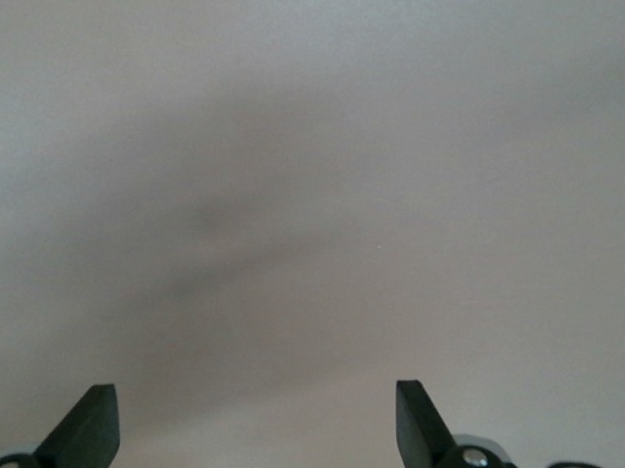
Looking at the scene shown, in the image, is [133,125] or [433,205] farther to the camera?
[433,205]

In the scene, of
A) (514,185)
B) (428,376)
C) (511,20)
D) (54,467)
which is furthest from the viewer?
(428,376)

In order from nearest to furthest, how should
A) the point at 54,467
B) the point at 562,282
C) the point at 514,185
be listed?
the point at 54,467, the point at 514,185, the point at 562,282

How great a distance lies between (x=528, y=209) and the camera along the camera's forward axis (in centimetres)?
41.3

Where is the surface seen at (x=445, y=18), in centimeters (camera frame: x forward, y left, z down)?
(35.5, -10.0, -16.3)

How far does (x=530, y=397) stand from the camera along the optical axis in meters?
0.49

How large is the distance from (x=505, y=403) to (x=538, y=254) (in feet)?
0.54

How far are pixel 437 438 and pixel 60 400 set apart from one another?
477 millimetres

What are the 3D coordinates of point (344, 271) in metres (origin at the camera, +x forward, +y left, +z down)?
(0.431, -0.028, 0.034)

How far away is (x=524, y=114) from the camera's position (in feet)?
1.26

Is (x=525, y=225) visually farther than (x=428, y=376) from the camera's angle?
No

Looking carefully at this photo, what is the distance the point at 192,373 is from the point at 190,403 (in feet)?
0.12

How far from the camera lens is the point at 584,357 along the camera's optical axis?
0.47m

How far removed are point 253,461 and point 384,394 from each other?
0.16 meters

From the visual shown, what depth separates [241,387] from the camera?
47.5 centimetres

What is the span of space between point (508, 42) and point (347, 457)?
1.403 feet

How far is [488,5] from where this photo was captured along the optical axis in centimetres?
35.3

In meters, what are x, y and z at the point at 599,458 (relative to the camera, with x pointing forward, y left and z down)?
(0.518, -0.302, 0.237)

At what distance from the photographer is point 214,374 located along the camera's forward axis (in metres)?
0.47

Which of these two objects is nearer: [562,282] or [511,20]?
[511,20]

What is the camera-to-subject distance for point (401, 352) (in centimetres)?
46.4

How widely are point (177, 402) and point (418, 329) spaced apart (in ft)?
0.83

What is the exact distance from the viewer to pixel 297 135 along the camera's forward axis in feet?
1.26
